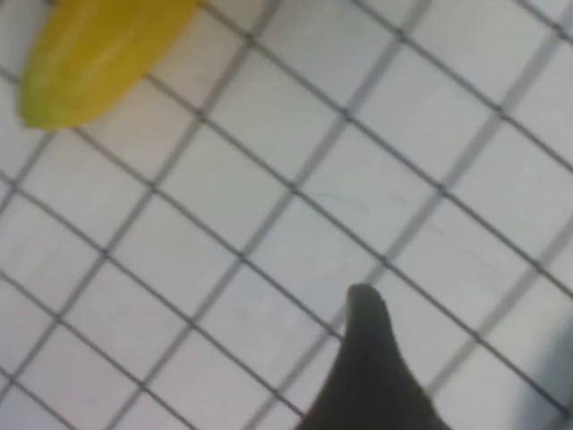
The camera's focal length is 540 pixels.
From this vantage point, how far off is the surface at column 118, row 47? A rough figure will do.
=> approximately 20 centimeters
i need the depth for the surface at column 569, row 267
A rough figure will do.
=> approximately 23 centimeters
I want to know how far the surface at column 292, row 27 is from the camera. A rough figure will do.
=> approximately 23 centimeters
